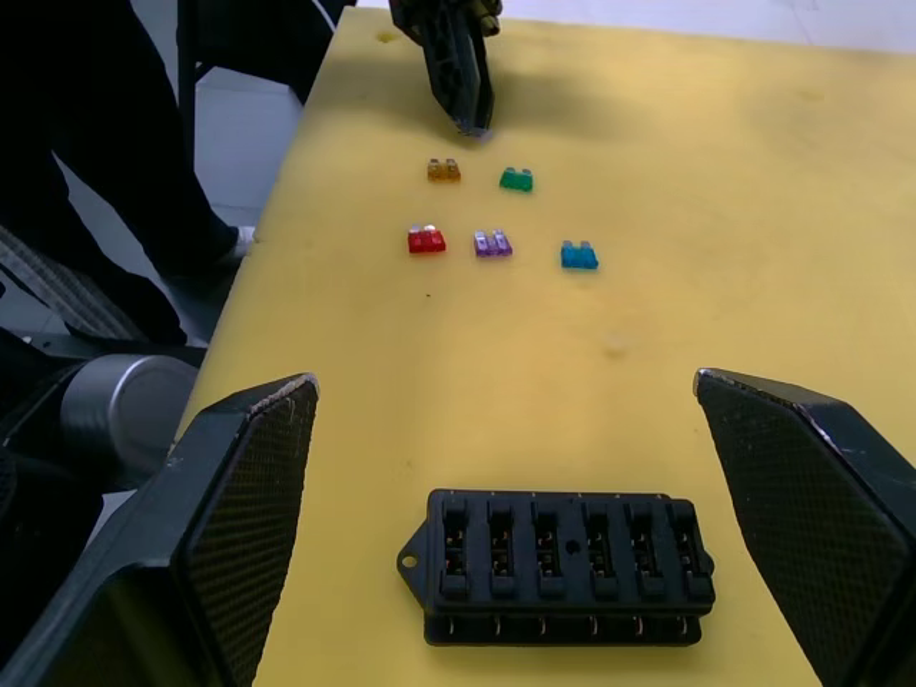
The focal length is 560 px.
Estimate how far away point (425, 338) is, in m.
0.26
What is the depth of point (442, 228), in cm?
29.9
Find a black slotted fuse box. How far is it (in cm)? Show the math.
Position in the image: (517, 568)
Endpoints: (398, 567), (712, 567)
Size in the image = 712 - 398 = 314 px
Real size: about 10.3 cm
Depth = focal length * real size / size in the image = 560 * 10.3 / 314 = 18.4 cm
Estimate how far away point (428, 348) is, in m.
0.26
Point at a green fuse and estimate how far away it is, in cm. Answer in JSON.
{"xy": [513, 179], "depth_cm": 31.9}
